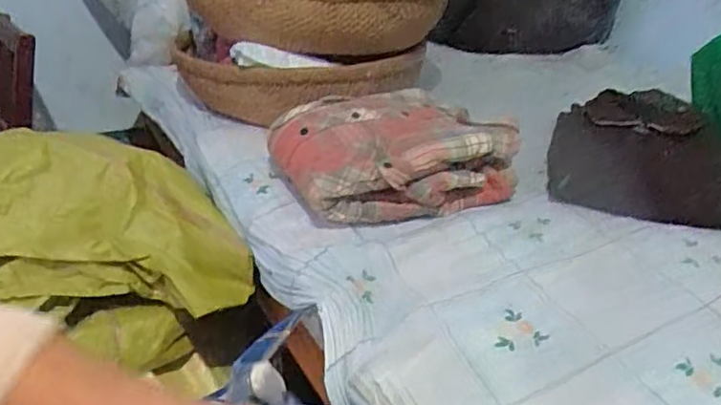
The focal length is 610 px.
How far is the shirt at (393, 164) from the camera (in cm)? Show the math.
Opposite edges: (271, 164), (519, 139)
Physical size ≈ 35.8 cm
Apparent size = √((519 − 271)² + (164 − 139)²) = 249 px
Distance from the camera = focal length × physical size ÷ apparent size = 610 × 35.8 ÷ 249 = 87.7 cm
